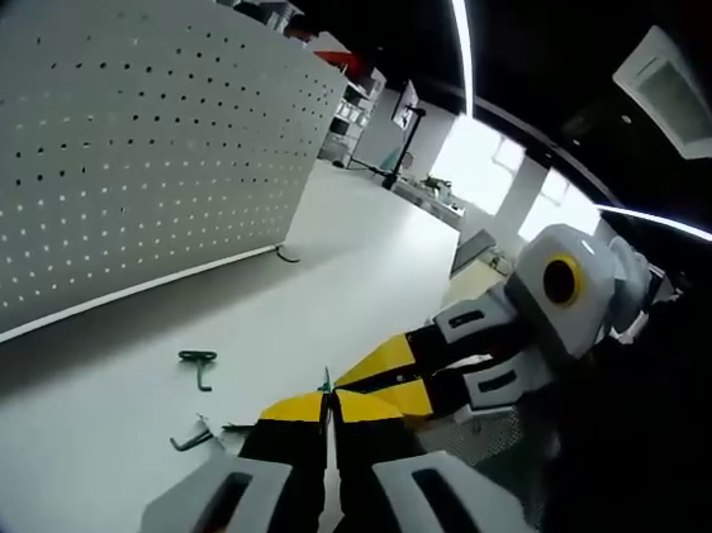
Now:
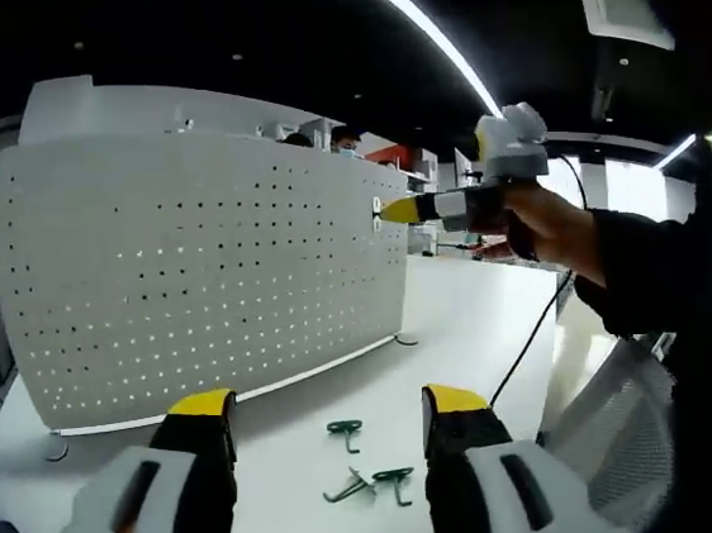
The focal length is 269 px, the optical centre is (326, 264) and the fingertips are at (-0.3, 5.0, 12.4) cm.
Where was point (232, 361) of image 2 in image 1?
[106, 256]
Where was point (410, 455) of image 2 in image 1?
[264, 403]
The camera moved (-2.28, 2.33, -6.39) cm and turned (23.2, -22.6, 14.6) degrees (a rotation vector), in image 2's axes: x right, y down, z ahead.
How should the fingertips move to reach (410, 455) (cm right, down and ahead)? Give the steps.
In image 1: (264, 403)
Lens distortion: too large to triangulate
Depth by eye ≈ 24.4 cm
Right of the camera ≈ 9.8 cm
Down from the camera ≈ 22.3 cm
From the fingertips = (right, down, depth) - fingertips = (9.8, 22.3, 24.4) - (-0.3, 5.0, 12.4) = (10.1, 17.3, 12.0) cm
Is that point where the fingertips would close? no
